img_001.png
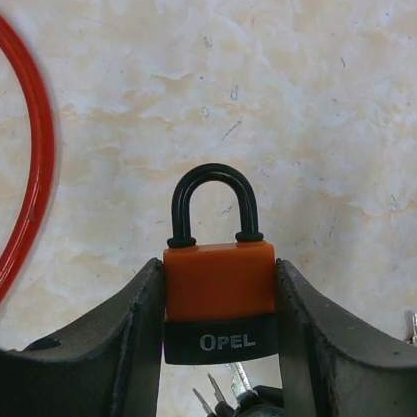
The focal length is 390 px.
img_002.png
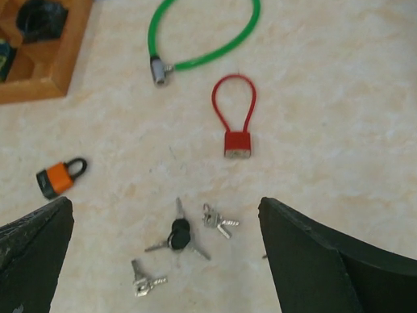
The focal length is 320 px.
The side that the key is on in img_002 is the left.
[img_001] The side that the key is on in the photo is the right.
